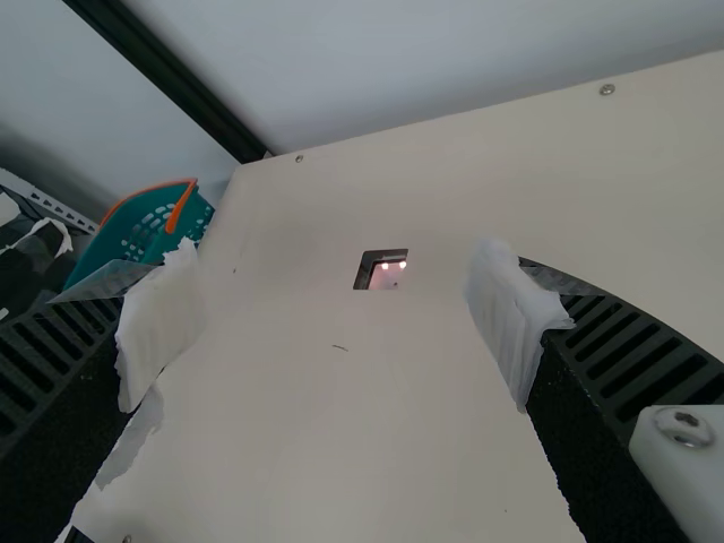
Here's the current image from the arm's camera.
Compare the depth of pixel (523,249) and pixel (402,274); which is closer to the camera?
pixel (523,249)
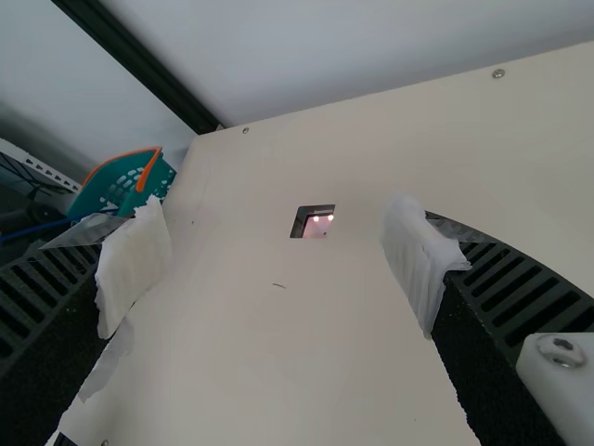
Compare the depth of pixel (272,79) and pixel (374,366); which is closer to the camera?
pixel (374,366)
